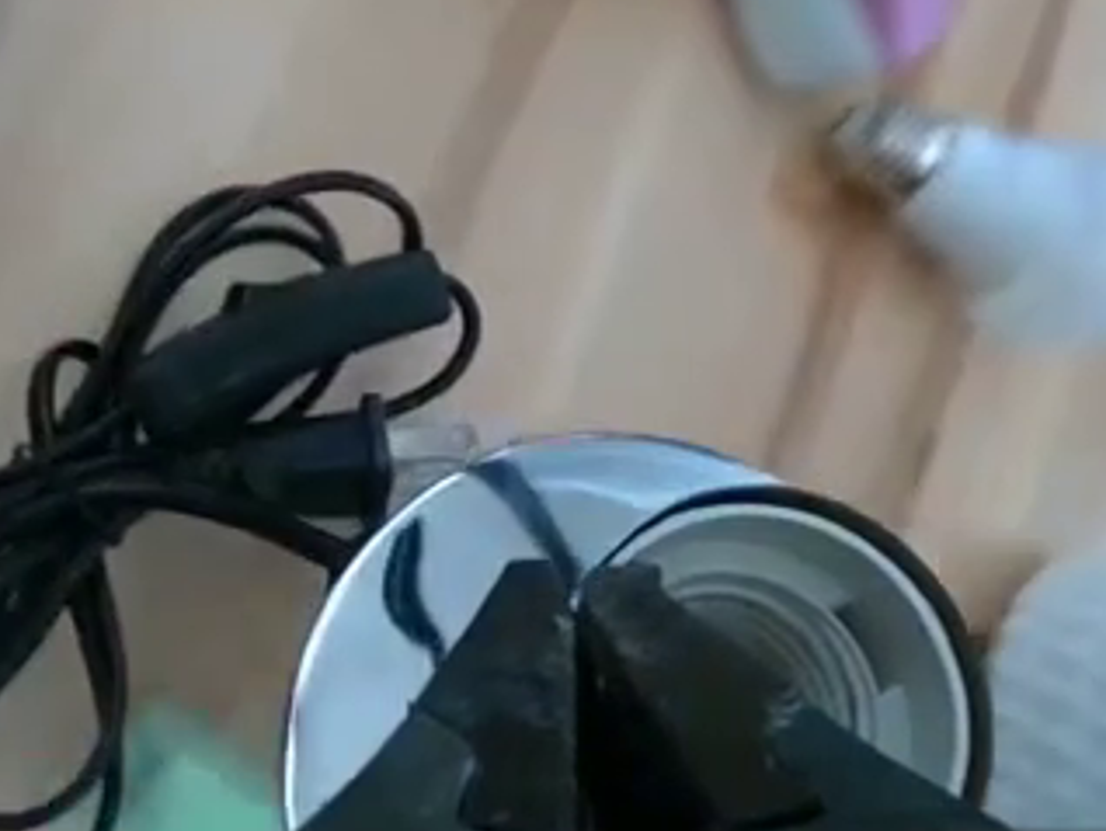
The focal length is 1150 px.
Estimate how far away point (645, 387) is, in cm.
28.8
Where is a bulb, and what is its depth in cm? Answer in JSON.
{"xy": [1041, 217], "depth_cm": 29.8}
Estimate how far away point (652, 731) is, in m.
0.07
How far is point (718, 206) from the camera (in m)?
0.30
